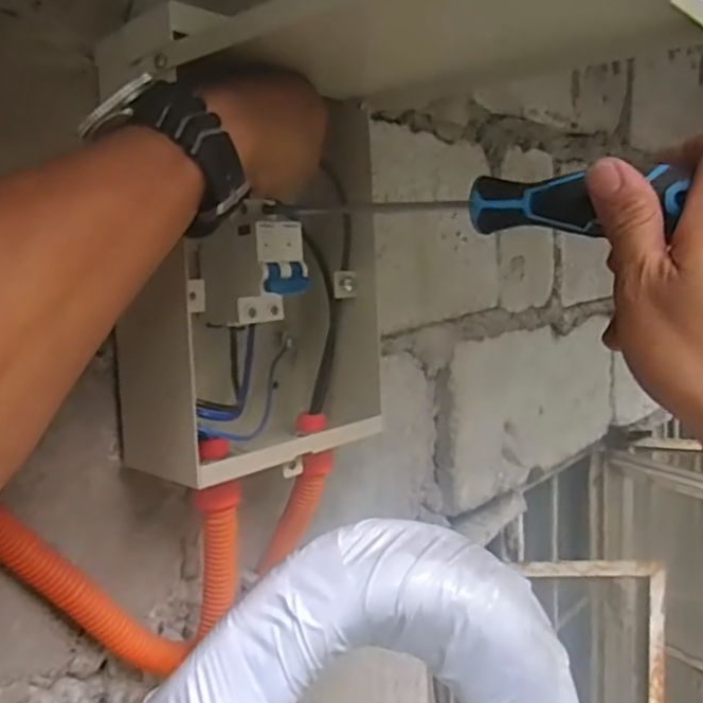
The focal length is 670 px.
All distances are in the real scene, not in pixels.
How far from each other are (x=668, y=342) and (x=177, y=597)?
0.364 meters

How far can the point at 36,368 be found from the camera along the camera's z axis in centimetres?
23.0

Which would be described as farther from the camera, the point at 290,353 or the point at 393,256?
the point at 393,256

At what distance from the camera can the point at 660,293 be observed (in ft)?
0.827

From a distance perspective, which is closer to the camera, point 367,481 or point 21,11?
point 21,11

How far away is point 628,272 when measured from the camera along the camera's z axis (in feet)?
0.873

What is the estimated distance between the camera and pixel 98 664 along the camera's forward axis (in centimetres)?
43.5

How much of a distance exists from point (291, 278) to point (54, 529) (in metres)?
0.202

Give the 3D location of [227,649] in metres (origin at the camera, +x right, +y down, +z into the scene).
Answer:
(-0.059, 0.141, 0.329)

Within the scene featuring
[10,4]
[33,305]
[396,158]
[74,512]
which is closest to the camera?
[33,305]

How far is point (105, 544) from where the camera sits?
1.403ft

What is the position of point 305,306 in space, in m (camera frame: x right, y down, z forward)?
(-0.034, -0.034, 0.507)

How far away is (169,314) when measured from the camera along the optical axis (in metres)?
0.362

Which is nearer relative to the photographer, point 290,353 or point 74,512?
point 74,512

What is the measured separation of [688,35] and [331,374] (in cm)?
29.6

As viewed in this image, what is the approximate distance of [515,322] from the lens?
753mm

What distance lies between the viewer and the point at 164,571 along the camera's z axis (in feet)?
1.505

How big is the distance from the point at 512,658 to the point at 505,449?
1.573 ft

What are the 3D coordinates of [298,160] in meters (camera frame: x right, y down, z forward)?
(-0.028, -0.100, 0.349)

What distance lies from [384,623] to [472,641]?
42 mm

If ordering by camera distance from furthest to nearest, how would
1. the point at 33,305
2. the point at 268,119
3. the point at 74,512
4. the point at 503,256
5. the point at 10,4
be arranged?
the point at 503,256 → the point at 74,512 → the point at 10,4 → the point at 268,119 → the point at 33,305

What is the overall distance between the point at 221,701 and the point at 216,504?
0.375 ft

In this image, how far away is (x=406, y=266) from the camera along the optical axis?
609 millimetres
